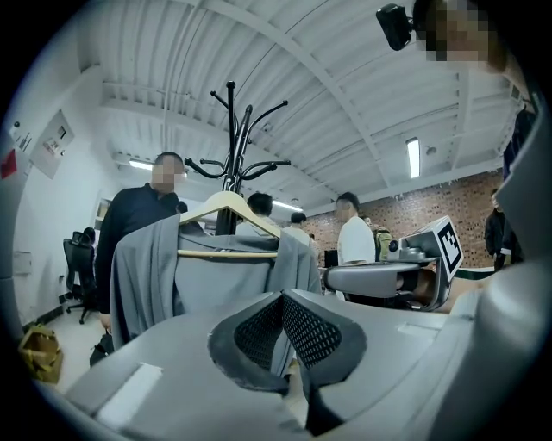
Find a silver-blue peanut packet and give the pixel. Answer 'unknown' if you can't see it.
unknown
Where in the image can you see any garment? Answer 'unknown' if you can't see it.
[216, 276]
